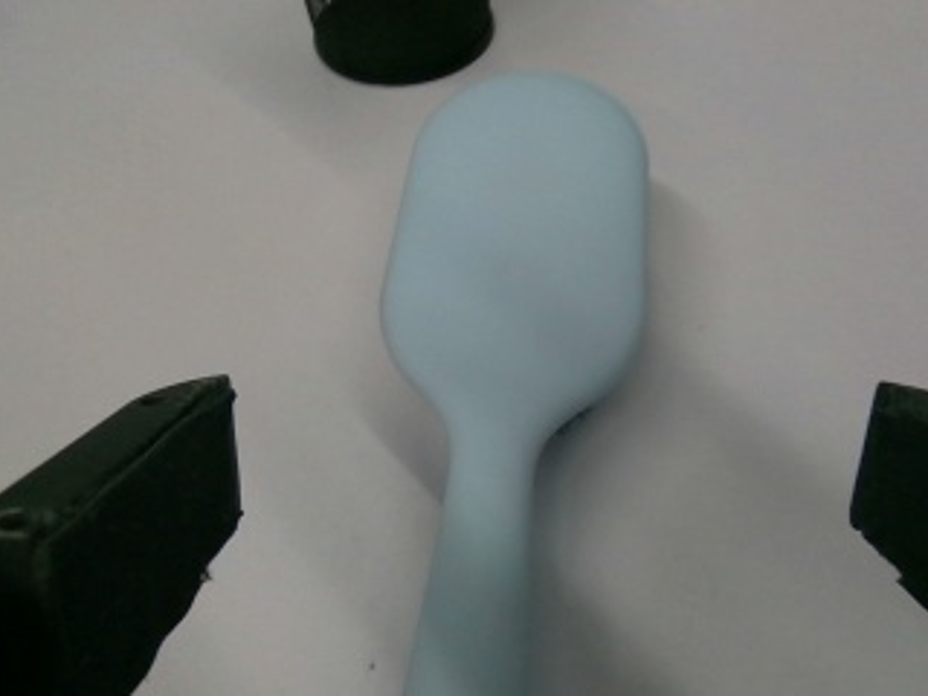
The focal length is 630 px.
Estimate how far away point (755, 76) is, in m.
0.261
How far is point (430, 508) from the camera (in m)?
0.173
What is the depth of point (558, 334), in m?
0.158
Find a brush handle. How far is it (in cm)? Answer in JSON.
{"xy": [474, 630], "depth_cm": 13.5}
